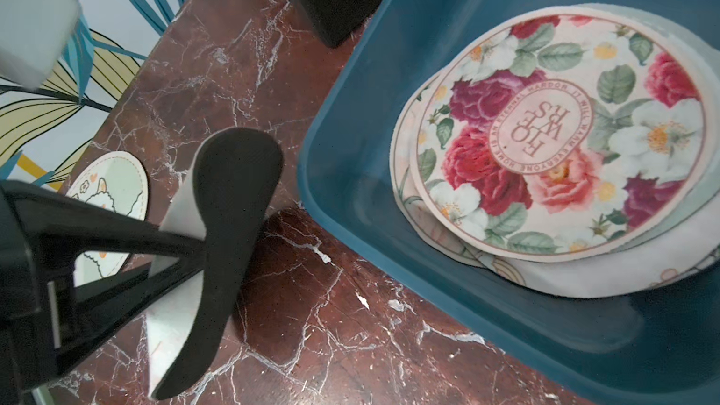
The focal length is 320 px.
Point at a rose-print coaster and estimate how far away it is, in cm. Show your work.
Position in the image: (522, 184)
Opposite edges: (491, 31), (631, 238)
Span in the image = √((631 − 491)² + (238 − 31)²) = 250 px
Actual span ≈ 17.5 cm
Distance = focal length × actual span / span in the image = 320 × 17.5 / 250 = 22.4 cm
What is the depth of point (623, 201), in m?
0.18
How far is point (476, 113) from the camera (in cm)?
23.5
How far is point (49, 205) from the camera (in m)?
0.12
